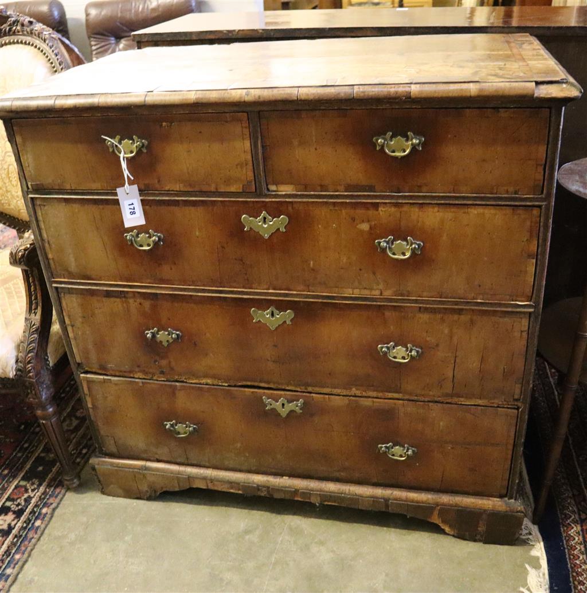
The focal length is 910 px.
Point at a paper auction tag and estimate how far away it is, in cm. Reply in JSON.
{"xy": [130, 206], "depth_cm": 152.4}
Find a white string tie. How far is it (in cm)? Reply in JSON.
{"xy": [122, 163], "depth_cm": 148.9}
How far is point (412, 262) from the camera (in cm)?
148.2
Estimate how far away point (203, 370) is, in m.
1.67
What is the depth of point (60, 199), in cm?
155.3
